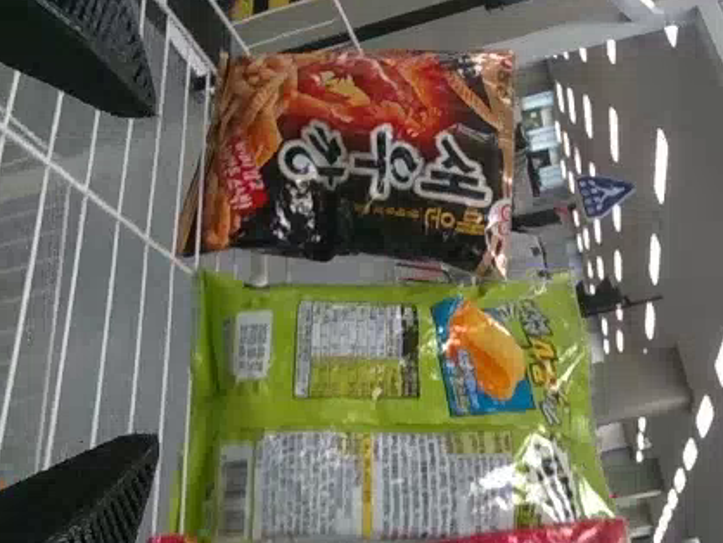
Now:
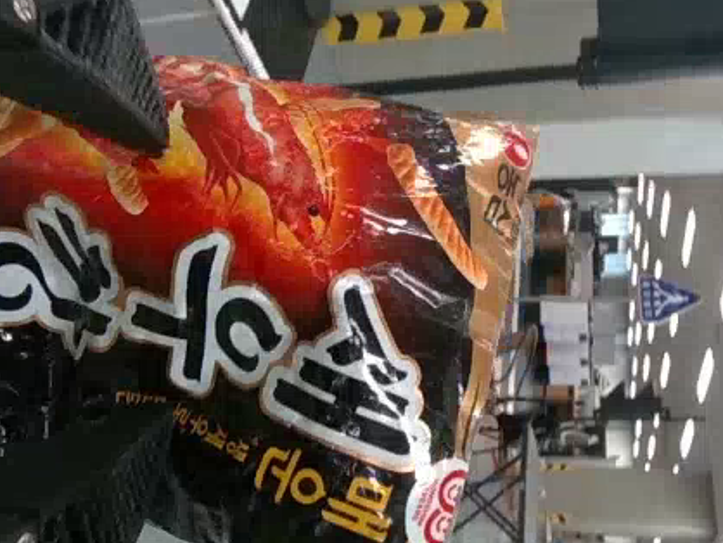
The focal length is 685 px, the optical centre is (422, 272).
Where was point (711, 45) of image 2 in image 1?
out of view
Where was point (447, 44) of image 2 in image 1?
out of view
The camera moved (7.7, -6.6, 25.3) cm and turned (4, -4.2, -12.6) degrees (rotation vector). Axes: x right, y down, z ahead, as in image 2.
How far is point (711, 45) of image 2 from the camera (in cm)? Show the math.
Match in image 1: out of view, so can't triangulate
Depth ~ 203.7 cm
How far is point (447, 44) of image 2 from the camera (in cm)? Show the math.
Match in image 1: out of view, so can't triangulate
Depth ~ 312.5 cm
